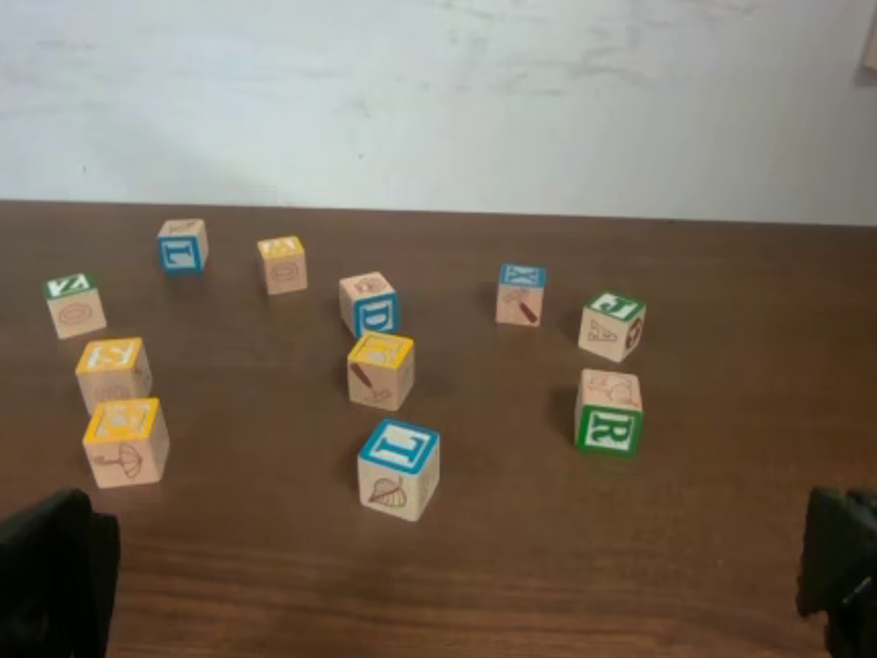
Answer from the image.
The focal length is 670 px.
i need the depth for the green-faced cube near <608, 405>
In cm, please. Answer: Approximately 33.9 cm
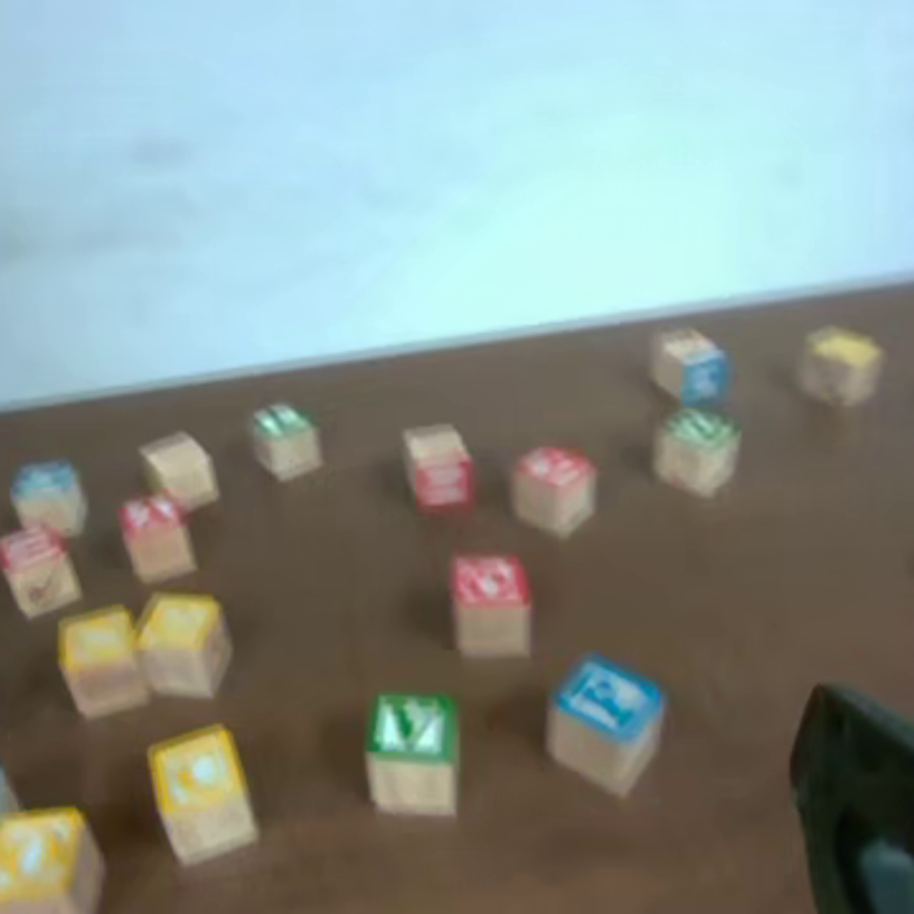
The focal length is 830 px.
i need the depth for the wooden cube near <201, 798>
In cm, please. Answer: Approximately 29.3 cm
